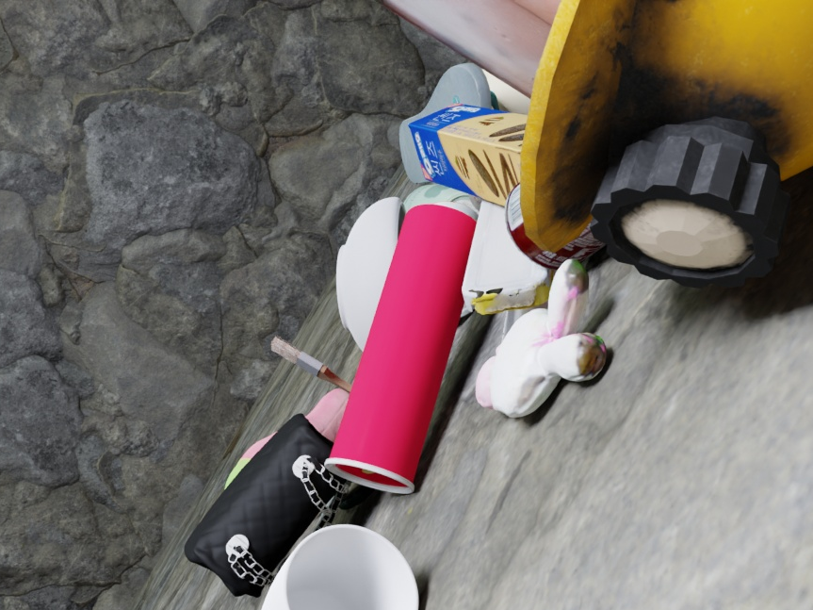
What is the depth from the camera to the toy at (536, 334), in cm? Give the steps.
Opposite edges: (588, 274), (480, 405)
Real size parallel to the image plane ≈ 10.1 cm
Apparent size = √((588 − 480)² + (405 − 274)²) = 170 px
Focal length ≈ 860 px
Depth = focal length × real size / apparent size = 860 × 10.1 / 170 = 51.1 cm
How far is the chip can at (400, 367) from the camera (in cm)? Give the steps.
Opposite edges: (455, 208), (367, 485)
Real size parallel to the image plane ≈ 22.8 cm
Apparent size = √((455 − 367)² + (485 − 208)²) = 291 px
Depth = focal length × real size / apparent size = 860 × 22.8 / 291 = 67.4 cm
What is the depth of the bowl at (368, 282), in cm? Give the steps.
Opposite edges: (398, 197), (354, 341)
Real size parallel to the image plane ≈ 15.3 cm
Apparent size = √((398 − 354)² + (341 − 197)²) = 151 px
Depth = focal length × real size / apparent size = 860 × 15.3 / 151 = 87.1 cm
